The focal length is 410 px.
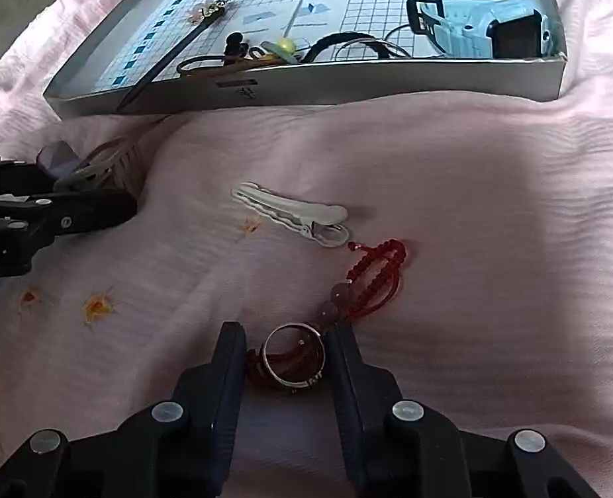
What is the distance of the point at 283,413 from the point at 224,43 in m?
0.25

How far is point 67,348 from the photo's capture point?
12.6 cm

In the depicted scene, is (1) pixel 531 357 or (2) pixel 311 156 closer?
(1) pixel 531 357

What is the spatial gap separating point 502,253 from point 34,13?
250.7 cm

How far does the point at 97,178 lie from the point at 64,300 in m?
0.07

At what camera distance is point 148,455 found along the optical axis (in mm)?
61

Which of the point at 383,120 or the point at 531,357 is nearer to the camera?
the point at 531,357

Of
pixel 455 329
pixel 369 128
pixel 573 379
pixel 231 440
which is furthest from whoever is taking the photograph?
pixel 369 128

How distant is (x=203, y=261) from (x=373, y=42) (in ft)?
0.54

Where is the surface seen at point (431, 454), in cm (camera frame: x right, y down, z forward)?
(2.2, 3.6, 6.3)

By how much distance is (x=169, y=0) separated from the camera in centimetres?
34.4

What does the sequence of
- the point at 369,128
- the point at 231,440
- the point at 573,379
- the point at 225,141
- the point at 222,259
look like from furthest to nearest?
the point at 225,141 → the point at 369,128 → the point at 222,259 → the point at 573,379 → the point at 231,440

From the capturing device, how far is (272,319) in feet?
0.43

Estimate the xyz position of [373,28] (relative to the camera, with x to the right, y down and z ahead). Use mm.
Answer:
(44, -138, 227)

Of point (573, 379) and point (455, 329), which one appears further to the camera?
point (455, 329)

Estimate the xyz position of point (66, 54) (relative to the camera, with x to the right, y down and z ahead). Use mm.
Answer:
(-240, -195, 323)

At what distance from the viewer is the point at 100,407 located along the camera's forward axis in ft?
0.36

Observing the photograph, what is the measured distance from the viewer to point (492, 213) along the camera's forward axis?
14.1 centimetres

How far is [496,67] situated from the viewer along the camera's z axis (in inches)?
6.02

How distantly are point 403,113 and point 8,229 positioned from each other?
0.17m

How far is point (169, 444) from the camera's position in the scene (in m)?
0.07

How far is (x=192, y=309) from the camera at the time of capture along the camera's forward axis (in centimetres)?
13.3
